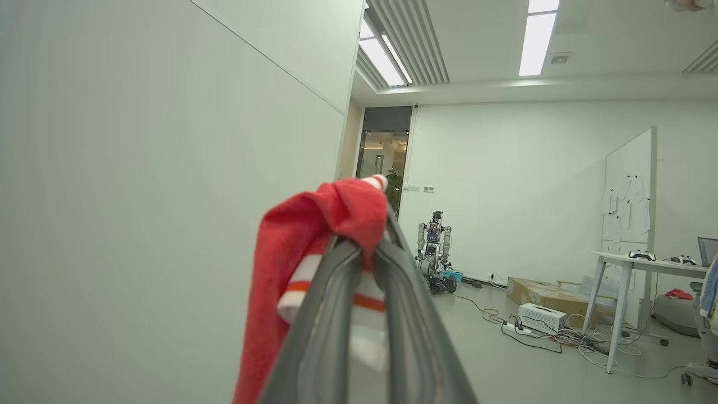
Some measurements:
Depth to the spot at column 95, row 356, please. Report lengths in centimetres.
46 cm

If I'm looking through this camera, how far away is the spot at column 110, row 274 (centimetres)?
48 cm

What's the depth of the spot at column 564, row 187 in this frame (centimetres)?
327 cm

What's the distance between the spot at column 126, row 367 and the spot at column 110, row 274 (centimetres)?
20 cm

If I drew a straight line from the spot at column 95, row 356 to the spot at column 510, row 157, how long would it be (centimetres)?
403 cm

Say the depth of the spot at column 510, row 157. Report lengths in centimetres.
357 cm

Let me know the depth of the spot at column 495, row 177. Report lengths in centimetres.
361 cm

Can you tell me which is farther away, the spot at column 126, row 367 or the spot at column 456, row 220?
The spot at column 456, row 220

